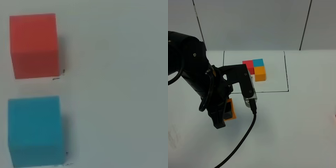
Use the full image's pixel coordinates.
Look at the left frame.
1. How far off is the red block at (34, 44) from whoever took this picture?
Looks like 40.2 centimeters.
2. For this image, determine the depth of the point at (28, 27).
That's 41.2 centimeters.
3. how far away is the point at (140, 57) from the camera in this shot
Close to 44.7 centimeters.
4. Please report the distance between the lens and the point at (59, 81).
The camera is 43.0 centimeters from the point at (59, 81).
